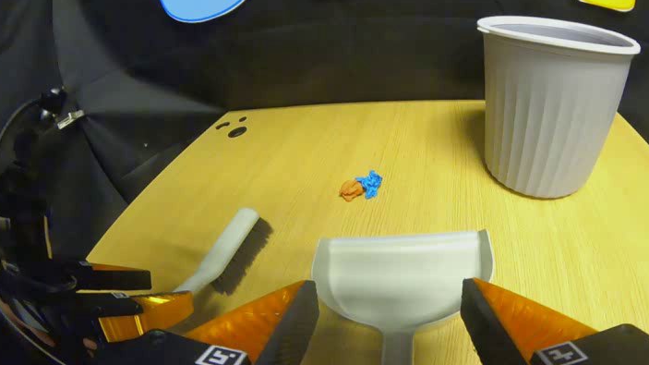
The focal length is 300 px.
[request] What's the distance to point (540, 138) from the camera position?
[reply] About 0.289 metres.
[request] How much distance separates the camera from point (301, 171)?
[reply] About 0.544 metres.
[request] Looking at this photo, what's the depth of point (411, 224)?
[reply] About 0.388 metres.
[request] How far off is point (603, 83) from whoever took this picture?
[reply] About 0.200 metres.
